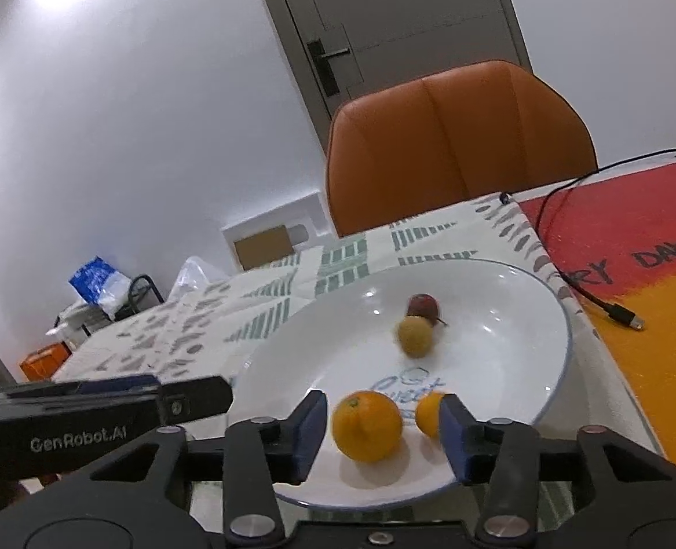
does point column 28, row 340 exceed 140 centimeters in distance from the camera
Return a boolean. True
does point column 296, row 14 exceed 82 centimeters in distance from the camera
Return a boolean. True
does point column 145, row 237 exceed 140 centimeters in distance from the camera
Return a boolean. True
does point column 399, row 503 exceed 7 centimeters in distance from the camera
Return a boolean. True
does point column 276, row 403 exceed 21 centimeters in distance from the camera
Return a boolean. True
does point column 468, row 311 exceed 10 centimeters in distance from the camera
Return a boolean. True
